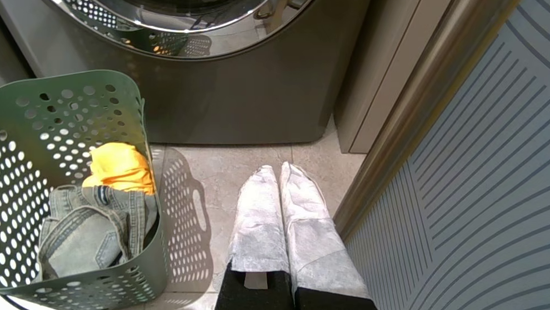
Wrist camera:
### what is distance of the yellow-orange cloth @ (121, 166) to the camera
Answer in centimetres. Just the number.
75.2

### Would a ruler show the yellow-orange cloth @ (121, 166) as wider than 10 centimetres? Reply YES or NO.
YES

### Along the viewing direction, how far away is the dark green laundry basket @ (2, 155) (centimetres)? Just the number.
63.1

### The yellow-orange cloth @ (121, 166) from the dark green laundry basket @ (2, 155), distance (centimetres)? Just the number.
21.1

